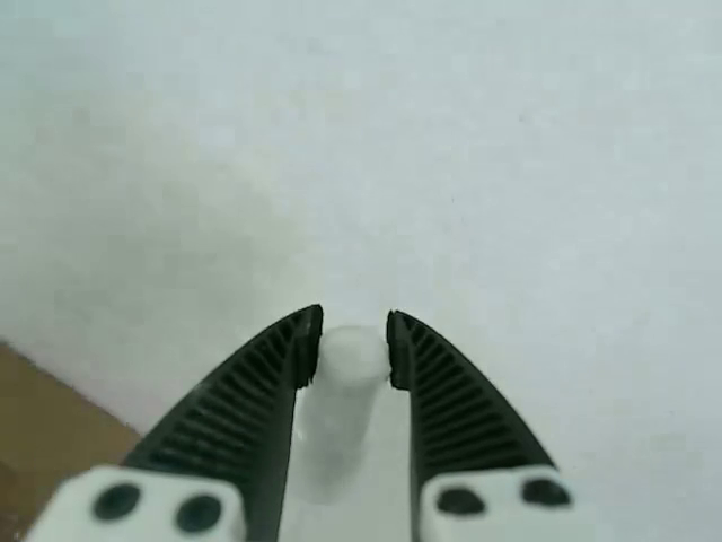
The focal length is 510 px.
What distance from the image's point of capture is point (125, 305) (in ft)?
0.742

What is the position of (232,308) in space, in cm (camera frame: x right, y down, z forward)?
(-6.1, 1.6, 22.4)

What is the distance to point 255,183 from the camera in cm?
20.1

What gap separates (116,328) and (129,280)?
0.083 ft

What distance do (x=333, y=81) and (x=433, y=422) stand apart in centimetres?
13.2

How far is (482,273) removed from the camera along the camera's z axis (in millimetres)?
209

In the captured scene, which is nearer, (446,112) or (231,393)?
(231,393)

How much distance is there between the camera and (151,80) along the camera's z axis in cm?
18.8

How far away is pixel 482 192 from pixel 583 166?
0.038 metres

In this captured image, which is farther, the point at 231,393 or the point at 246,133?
the point at 246,133

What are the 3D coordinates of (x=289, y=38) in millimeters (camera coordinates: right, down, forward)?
(-29, -82, 179)

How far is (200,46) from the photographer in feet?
0.597

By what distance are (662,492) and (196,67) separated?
0.903 feet

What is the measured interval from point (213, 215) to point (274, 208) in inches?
1.01

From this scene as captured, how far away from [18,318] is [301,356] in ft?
0.592

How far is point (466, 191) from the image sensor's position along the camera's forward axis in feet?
0.644

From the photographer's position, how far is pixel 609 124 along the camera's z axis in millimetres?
184

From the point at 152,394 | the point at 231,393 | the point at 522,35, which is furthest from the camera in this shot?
the point at 152,394

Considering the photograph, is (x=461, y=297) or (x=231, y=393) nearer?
(x=231, y=393)

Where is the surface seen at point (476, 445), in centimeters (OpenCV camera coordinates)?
(1.9, 3.1, 9.2)

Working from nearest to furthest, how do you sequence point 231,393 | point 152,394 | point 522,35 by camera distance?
1. point 231,393
2. point 522,35
3. point 152,394

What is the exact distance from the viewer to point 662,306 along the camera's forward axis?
20.8 centimetres

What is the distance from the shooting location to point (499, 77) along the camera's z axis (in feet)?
0.590
